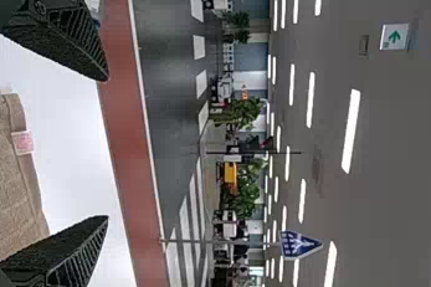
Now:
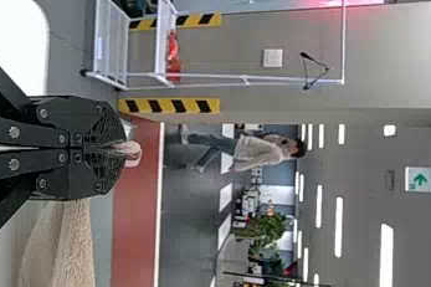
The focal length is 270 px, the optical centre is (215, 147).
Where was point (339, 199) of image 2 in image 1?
[312, 74]
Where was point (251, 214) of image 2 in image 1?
[227, 100]
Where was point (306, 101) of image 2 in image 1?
out of view
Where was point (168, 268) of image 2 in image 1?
[159, 149]
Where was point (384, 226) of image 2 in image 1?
[353, 92]
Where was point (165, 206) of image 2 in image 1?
[148, 91]
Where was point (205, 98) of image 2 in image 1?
out of view
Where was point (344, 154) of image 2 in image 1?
[320, 25]
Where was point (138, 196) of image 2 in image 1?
[120, 80]
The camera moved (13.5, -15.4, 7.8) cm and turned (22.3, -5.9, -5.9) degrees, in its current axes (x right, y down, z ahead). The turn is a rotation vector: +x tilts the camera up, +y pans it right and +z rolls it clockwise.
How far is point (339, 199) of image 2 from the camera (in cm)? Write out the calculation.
Same point in image 1: (312, 74)
Lens distortion: small
Without the rotation = (312, 74) rotated by (-22.3, 5.9, 5.9) degrees = (344, 192)
Shift in y = 192 - 199 = -7 px, too small to triangulate
Depth ~ 581.0 cm
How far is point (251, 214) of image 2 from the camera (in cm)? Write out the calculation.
Same point in image 1: (227, 100)
Lens distortion: small
Without the rotation = (227, 100) rotated by (-22.3, 5.9, 5.9) degrees = (255, 209)
Shift in y = 209 - 214 = -5 px, too small to triangulate
Depth ~ 937.6 cm
